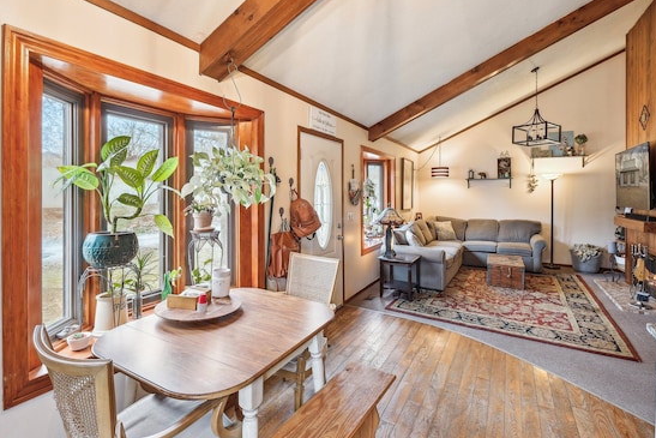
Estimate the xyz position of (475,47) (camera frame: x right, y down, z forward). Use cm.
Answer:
(154, -179, 308)

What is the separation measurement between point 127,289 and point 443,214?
6.36 metres

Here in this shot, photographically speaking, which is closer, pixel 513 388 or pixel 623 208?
pixel 513 388

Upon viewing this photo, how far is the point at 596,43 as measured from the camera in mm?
4347

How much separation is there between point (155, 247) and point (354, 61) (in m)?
2.21

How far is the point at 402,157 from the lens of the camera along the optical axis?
19.0 feet

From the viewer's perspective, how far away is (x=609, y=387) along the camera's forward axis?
221cm

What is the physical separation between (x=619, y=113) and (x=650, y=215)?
251 centimetres

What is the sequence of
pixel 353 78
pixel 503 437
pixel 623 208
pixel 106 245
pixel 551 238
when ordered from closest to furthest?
pixel 106 245
pixel 503 437
pixel 353 78
pixel 623 208
pixel 551 238

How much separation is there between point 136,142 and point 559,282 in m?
5.83

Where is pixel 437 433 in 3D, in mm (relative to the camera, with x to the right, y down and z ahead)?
(642, 1248, 1844)

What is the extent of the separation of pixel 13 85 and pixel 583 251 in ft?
23.6

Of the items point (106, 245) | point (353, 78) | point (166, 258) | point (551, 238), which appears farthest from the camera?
point (551, 238)

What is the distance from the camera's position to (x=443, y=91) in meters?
3.77

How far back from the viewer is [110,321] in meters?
1.68

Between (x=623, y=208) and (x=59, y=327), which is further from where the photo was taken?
(x=623, y=208)

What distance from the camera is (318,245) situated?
3.39m

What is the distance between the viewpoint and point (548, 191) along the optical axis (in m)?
5.91

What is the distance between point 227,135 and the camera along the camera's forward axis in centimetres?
245

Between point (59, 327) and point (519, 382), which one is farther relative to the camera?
point (519, 382)

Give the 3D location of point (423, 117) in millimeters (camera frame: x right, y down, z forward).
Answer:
(1499, -1595, 4669)

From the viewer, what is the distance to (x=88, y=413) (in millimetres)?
983

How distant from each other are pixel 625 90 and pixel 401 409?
21.0ft
